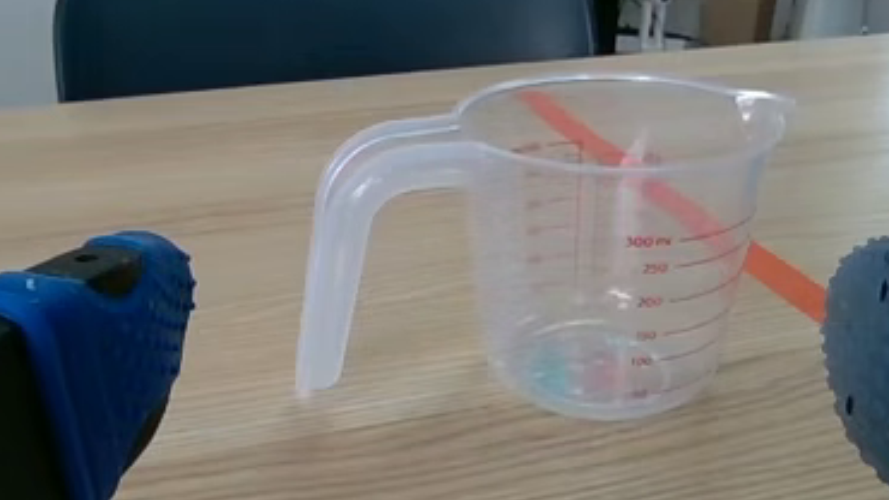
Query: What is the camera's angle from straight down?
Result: 65 deg
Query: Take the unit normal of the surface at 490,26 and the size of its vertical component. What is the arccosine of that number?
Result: 62 deg
